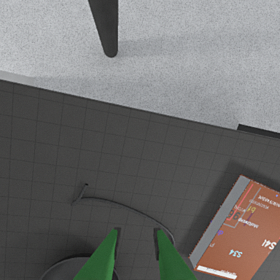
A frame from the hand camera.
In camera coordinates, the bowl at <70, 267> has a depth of 29 cm.
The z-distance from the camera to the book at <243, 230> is 30 cm.
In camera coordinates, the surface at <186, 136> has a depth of 26 cm.
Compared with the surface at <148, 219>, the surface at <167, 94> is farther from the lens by 88 cm.
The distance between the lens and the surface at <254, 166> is 29 cm.
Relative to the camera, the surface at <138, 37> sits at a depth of 106 cm.
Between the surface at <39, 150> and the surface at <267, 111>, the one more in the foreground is the surface at <39, 150>.
